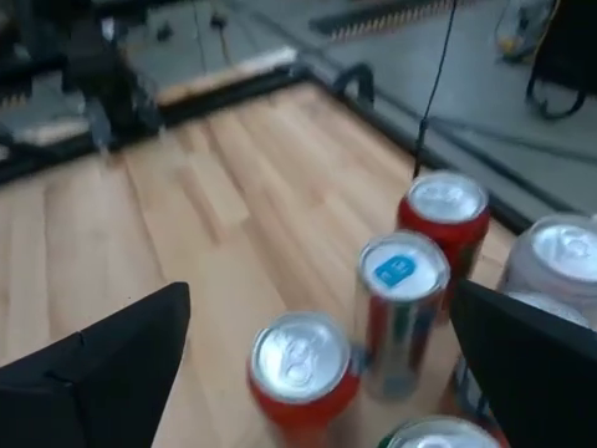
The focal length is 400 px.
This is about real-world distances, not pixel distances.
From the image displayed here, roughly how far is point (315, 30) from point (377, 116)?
3.017 meters

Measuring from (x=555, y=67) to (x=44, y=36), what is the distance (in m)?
2.460

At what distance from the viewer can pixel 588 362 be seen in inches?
2.53

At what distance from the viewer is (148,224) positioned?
0.559 metres

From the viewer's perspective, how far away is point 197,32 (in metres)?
3.529

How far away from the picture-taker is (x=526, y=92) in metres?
2.189

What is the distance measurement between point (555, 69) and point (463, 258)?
7.720 feet

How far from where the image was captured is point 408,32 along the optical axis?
10.142 ft

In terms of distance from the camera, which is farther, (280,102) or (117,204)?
(280,102)

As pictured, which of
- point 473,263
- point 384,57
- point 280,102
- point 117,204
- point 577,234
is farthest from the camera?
point 384,57

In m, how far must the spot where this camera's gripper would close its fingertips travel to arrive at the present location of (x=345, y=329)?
0.318

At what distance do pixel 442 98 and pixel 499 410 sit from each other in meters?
2.518

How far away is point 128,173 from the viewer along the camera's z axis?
65.5cm

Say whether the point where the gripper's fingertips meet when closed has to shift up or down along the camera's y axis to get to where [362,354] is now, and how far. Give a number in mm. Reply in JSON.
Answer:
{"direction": "down", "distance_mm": 73}

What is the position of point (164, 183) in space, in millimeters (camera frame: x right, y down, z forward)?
(-209, -63, 625)

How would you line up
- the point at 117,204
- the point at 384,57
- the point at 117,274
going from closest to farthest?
the point at 117,274, the point at 117,204, the point at 384,57

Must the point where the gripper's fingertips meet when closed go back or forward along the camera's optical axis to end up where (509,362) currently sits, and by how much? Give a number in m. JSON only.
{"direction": "back", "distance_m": 0.026}

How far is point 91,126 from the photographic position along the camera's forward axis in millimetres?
697

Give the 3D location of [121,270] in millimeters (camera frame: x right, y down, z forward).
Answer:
(-224, 59, 502)

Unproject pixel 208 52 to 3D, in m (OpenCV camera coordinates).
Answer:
(-0.721, -1.365, 3.197)

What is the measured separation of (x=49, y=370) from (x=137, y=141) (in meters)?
0.732

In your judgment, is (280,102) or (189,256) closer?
(189,256)

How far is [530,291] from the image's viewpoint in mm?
252

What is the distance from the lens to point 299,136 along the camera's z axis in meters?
0.682

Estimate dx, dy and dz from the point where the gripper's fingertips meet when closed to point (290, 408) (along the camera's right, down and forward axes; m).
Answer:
(-0.012, 0.074, 0.094)

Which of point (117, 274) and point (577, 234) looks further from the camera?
point (117, 274)

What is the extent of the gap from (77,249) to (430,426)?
0.509 m
